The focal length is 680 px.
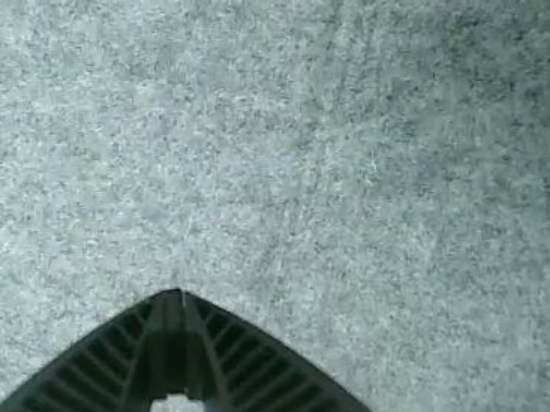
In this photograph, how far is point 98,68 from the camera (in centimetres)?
23.6

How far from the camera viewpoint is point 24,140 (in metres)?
0.242

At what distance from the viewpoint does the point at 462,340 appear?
0.245 meters

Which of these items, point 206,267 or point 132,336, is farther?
point 206,267

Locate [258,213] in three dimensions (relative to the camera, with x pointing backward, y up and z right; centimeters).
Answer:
(-24.1, -0.3, -0.6)

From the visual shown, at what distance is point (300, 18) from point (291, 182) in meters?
0.056

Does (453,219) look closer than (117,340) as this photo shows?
No

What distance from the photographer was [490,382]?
0.808 ft

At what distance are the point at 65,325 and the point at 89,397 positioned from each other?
0.163 m

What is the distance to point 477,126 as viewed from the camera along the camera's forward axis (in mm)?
232

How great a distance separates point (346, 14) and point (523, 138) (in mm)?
72

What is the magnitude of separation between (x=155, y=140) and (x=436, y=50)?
101 mm

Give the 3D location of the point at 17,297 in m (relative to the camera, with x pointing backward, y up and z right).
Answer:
(-0.252, -0.035, -0.098)

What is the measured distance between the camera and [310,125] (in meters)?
0.235

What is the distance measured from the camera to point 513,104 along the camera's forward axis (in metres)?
0.231

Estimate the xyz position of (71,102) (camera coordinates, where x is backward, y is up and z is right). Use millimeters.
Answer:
(-239, 37, -74)

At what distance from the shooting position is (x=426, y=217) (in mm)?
238

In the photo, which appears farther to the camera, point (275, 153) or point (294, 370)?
point (275, 153)

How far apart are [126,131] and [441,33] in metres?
0.113

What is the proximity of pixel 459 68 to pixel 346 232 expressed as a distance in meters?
0.067

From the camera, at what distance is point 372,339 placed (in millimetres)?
246
